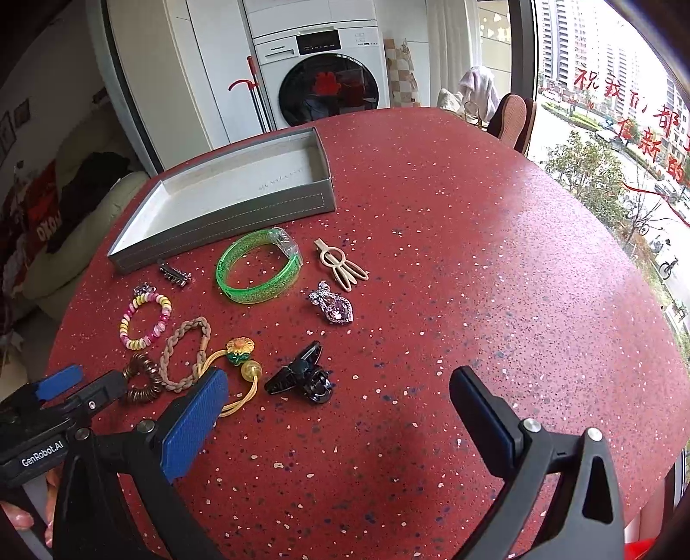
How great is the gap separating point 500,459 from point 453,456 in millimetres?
63

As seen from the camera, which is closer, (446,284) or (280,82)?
(446,284)

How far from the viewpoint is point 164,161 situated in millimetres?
891

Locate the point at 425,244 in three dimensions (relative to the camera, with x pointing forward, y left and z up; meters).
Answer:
(0.209, -0.073, 0.041)

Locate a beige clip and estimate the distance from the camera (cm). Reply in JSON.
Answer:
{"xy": [341, 263], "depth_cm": 20.2}

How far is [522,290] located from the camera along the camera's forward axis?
16.5cm

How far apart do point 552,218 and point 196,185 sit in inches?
20.14

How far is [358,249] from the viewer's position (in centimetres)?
21.6

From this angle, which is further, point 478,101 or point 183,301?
point 478,101

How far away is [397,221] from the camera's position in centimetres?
23.2

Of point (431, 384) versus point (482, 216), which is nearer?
point (431, 384)

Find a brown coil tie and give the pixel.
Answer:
(142, 377)

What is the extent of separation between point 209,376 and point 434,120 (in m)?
0.553

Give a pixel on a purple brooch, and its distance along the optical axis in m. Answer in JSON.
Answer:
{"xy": [334, 306], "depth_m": 0.175}

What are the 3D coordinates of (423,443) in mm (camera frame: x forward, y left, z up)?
(120, -45, -79)

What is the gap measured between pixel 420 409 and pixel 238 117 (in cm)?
146.6

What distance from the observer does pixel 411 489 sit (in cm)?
10.5

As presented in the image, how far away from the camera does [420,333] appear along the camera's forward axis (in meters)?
0.162

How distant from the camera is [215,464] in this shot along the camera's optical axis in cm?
12.4

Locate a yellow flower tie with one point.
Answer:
(241, 345)

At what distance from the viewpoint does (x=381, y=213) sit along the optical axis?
0.797 ft

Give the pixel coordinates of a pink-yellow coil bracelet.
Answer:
[145,321]

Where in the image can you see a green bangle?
(259, 267)
